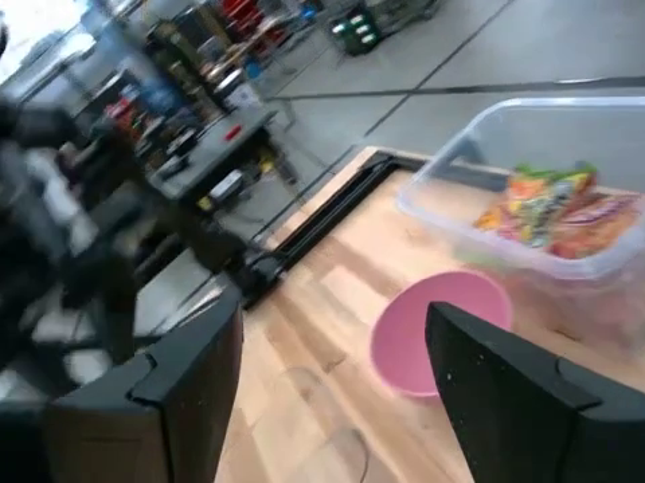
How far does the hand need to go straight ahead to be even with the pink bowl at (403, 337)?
about 326 mm
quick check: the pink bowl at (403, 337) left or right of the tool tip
right
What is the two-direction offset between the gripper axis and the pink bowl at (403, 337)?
109 mm to the right and 214 mm down
